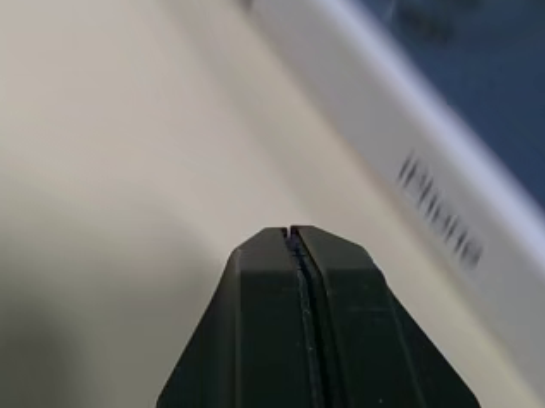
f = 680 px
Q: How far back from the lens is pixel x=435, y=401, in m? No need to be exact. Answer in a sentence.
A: Pixel x=435, y=401 has a depth from the camera of 0.06 metres.
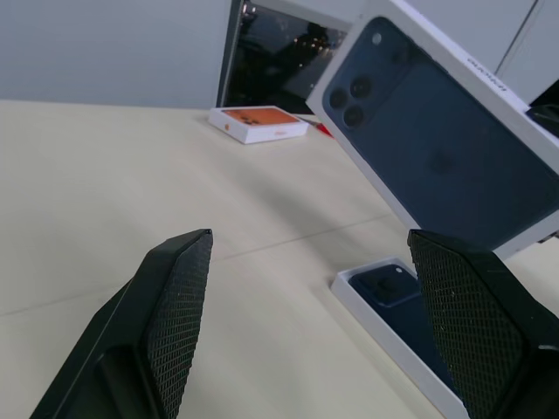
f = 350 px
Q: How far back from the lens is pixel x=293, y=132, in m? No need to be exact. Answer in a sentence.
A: Pixel x=293, y=132 has a depth from the camera of 0.67 metres.
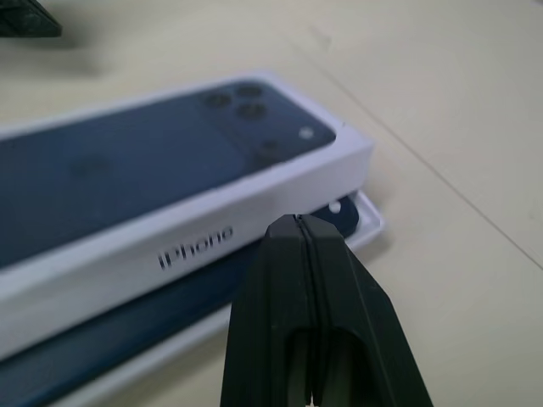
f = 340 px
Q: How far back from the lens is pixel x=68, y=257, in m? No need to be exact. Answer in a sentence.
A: Pixel x=68, y=257 has a depth from the camera of 0.10 metres.
